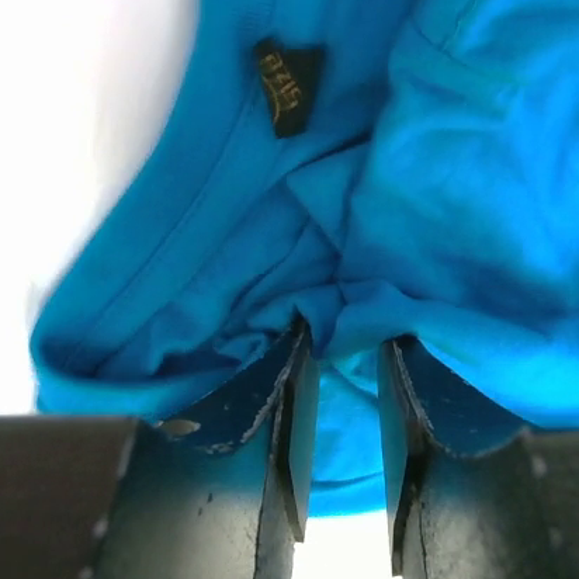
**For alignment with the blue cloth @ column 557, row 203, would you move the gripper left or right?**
right

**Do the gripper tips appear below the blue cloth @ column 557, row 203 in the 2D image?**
yes

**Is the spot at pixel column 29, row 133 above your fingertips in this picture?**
yes

